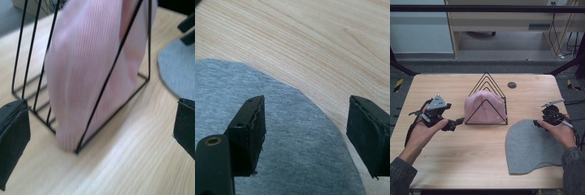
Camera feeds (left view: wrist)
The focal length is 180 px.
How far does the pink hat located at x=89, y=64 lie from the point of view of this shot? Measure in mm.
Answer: 143 mm
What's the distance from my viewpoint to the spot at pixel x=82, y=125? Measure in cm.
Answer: 20.4 cm
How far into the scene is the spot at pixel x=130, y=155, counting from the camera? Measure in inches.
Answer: 9.4 in
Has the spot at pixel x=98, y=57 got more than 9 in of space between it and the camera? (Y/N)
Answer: N
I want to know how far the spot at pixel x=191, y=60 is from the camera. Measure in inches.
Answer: 14.6 in
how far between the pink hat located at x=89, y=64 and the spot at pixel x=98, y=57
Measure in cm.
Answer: 0.9 cm
